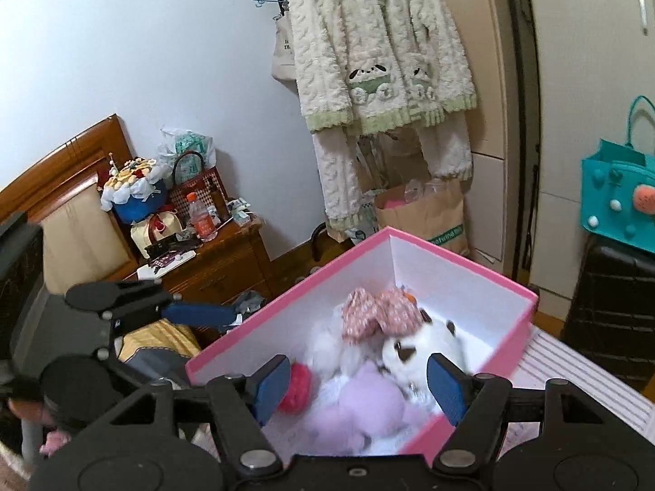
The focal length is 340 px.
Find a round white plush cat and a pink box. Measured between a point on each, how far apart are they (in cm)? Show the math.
Round white plush cat: at (406, 355), depth ≈ 32.4 cm
Pink box: at (491, 310), depth ≈ 34.0 cm
Offset across the image ≈ 10.4 cm
Depth offset = 34.0 - 32.4 = 1.6 cm
Distance = √(offset across the image² + depth offset²) = √(10.4² + 1.6²) = 10.5 cm
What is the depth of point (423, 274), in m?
0.408
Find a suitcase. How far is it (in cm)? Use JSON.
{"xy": [634, 299], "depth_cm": 63.2}
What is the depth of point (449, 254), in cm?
35.2
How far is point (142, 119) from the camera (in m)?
0.981
